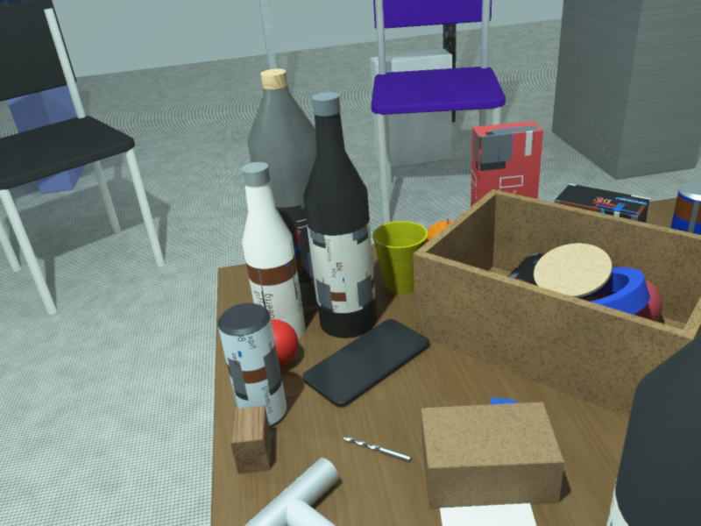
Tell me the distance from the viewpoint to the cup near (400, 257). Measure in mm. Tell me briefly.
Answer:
About 836 mm.
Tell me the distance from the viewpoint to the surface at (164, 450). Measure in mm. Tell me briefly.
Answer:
About 1467 mm.
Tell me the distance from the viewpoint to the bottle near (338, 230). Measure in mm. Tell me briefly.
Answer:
About 720 mm.
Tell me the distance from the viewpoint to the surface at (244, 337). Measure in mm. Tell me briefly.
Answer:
About 612 mm.
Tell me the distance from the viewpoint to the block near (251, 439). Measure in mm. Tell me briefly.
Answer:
About 608 mm.
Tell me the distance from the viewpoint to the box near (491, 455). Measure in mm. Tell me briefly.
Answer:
About 555 mm.
